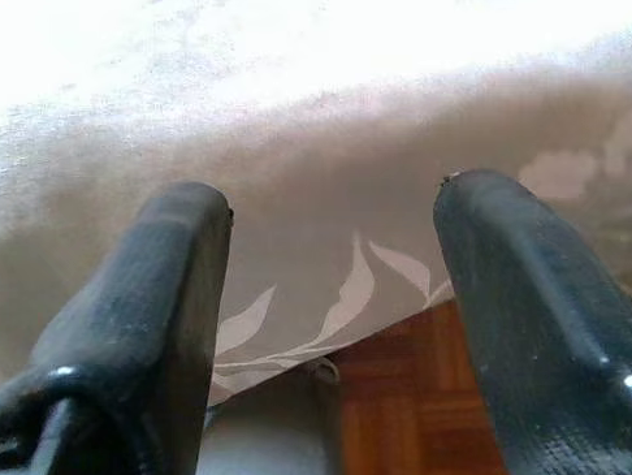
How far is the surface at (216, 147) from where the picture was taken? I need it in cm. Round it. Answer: Somewhere near 13 centimetres.
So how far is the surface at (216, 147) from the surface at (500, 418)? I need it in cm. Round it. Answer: They're about 9 centimetres apart.
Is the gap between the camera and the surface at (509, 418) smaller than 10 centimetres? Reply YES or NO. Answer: YES
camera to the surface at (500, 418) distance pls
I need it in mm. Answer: Estimated at 72 millimetres.
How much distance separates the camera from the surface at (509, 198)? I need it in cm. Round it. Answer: Estimated at 8 centimetres.
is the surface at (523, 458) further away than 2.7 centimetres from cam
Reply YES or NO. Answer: YES
